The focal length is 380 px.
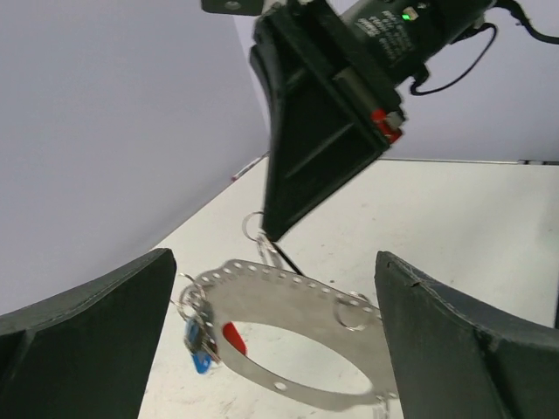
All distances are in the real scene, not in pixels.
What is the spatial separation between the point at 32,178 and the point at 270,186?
602 millimetres

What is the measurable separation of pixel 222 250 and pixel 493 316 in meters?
0.666

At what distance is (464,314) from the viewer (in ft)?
0.270

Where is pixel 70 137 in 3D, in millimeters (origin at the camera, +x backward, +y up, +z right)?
(-686, 130, -377)

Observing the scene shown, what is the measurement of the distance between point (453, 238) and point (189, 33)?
0.702 m

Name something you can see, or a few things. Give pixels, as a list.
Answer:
- keys (199, 353)
- keyring (352, 312)

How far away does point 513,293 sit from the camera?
0.463 metres

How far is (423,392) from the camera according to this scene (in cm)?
9.5

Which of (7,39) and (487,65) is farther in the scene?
(487,65)

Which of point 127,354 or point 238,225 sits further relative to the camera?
point 238,225

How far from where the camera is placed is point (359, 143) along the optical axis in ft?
0.689

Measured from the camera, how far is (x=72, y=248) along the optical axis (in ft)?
2.342

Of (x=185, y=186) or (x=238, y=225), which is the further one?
(x=185, y=186)

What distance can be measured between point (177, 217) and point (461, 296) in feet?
2.796

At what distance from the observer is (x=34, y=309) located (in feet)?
0.286

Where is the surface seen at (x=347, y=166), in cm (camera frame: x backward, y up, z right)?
(-21.4, 2.4, 3.8)

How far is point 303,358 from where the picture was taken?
1.540 ft

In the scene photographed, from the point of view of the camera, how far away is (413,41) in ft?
0.698
